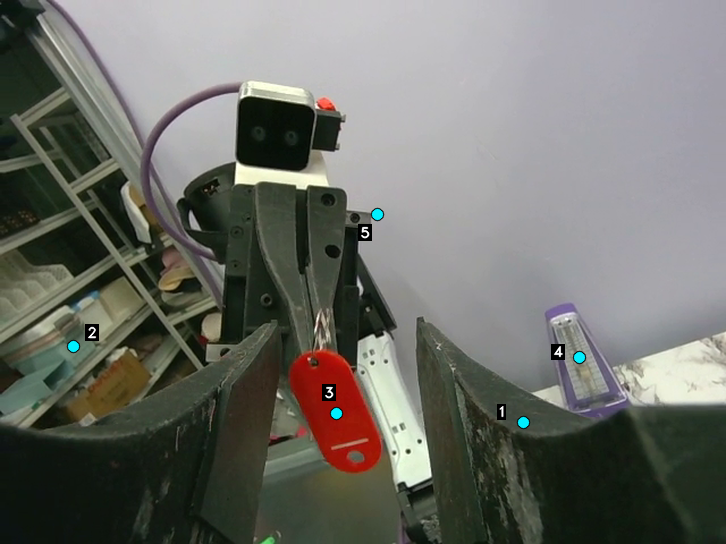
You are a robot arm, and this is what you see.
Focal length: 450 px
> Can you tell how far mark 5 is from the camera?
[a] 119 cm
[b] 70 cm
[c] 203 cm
[b] 70 cm
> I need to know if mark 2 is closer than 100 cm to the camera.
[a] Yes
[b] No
[b] No
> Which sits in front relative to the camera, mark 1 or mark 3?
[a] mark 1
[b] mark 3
[a] mark 1
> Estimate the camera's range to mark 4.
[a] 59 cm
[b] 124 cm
[a] 59 cm
